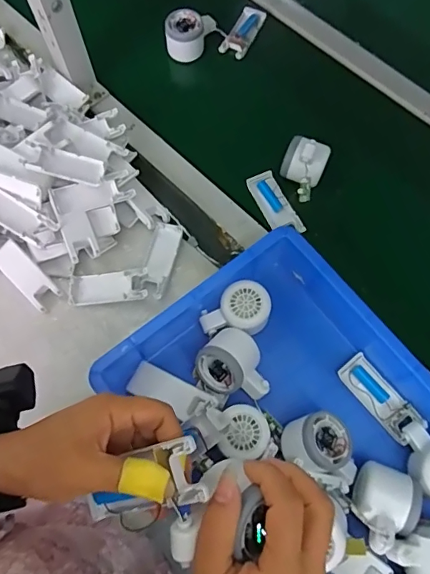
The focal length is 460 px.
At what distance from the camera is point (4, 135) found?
602 millimetres

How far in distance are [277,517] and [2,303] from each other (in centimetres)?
45.8

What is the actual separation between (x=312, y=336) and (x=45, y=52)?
612 mm

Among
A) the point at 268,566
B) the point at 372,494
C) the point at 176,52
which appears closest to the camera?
the point at 268,566

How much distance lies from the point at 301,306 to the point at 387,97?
395 mm

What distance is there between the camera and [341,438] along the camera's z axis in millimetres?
493

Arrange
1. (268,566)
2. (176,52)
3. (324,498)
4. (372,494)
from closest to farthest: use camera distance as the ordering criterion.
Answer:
(268,566)
(324,498)
(372,494)
(176,52)

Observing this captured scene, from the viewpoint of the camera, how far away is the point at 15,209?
1.900 ft

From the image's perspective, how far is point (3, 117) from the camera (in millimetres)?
632

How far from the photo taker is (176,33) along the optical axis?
0.704 meters

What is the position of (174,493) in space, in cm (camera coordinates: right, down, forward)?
(-2.5, 12.9, 29.1)

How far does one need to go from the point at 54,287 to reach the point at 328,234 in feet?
1.669

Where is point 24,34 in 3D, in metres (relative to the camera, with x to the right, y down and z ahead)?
(-0.307, -0.408, 0.737)

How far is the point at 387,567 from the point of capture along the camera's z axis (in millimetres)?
464

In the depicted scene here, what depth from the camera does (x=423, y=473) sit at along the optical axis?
48.4cm

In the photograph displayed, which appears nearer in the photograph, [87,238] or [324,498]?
[324,498]

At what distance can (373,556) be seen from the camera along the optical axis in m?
0.467

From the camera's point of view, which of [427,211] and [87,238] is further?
[427,211]

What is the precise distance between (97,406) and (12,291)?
1.143ft

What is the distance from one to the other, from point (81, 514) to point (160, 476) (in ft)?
0.679

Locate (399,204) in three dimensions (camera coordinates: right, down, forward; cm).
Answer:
(32.3, -14.5, 81.9)

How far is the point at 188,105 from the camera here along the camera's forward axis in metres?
0.770

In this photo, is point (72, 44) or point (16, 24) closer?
point (72, 44)
